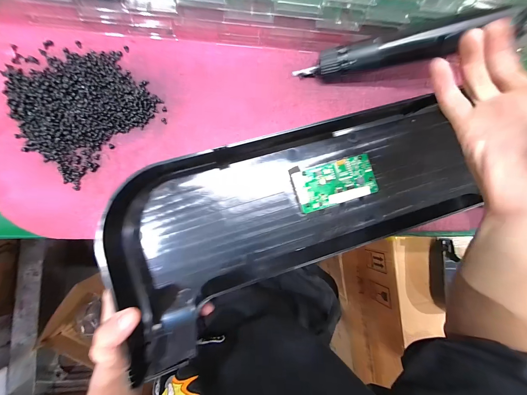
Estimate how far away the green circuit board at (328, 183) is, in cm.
26.3
